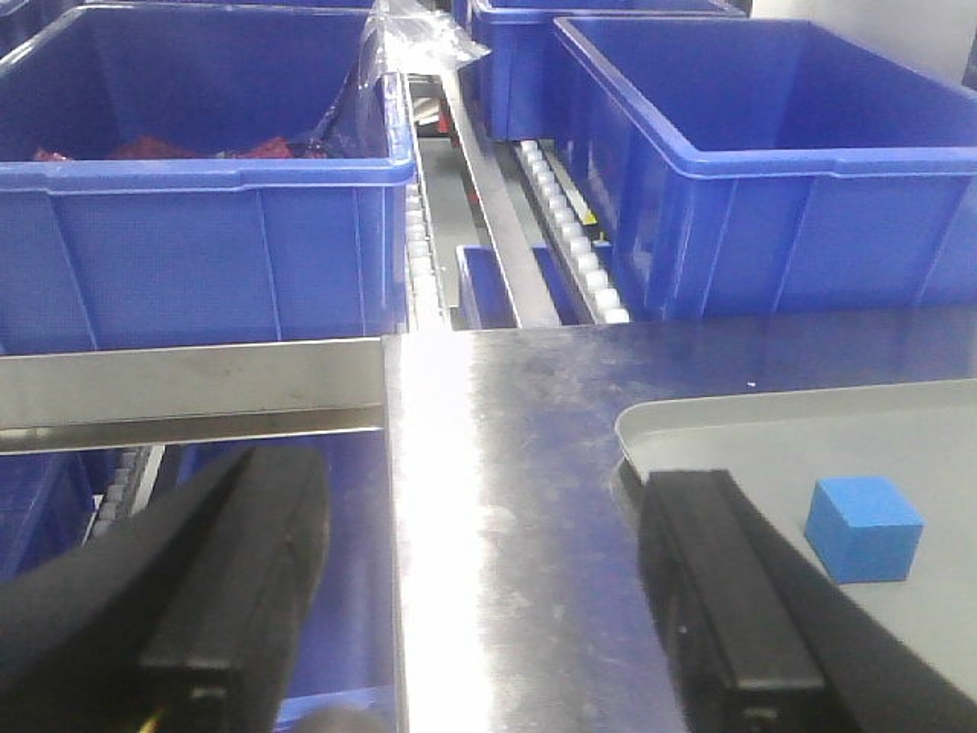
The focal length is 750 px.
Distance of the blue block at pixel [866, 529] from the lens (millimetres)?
Roughly 344 millimetres.
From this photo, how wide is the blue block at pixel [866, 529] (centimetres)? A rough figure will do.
About 5 centimetres, judging by the image.
